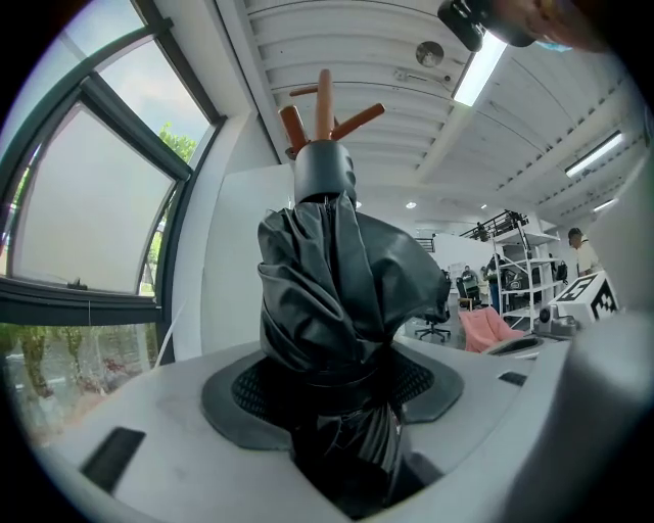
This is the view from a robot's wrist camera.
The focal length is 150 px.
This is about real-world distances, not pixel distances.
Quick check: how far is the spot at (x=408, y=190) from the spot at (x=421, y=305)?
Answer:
262.5 cm.
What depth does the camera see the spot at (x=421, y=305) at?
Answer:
6.6 cm.
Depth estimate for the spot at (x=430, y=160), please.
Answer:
158.3 cm.
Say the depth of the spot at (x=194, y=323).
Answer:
58.5 cm.
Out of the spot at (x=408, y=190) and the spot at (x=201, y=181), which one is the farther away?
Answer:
The spot at (x=408, y=190).
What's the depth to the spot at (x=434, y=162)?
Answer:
155.1 cm.
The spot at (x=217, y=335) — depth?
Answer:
57.5 cm.
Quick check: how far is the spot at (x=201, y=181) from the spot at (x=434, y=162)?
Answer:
241.5 cm.
